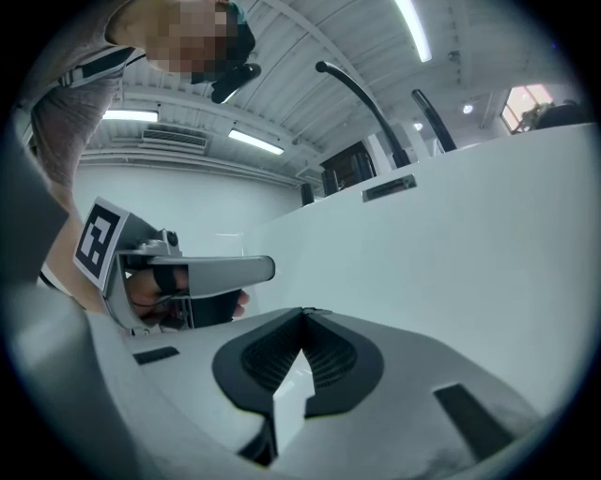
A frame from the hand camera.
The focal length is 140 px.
Out of the spot at pixel column 393, row 203 and the spot at pixel column 175, row 203, closest to the camera is the spot at pixel column 393, row 203.
The spot at pixel column 278, row 139 sits 9.1 feet from the camera.
Of the spot at pixel column 422, row 260 and the spot at pixel column 372, row 287, the lower depth value goes to the spot at pixel column 422, row 260.
Looking through the camera, the spot at pixel column 295, row 153 is about 10.9 feet away.
The spot at pixel column 269, row 193 appears at a camera distance of 13.2 feet.
The direct distance between the spot at pixel column 372, row 287 and the spot at pixel column 269, row 193 works out to 13.7 feet.
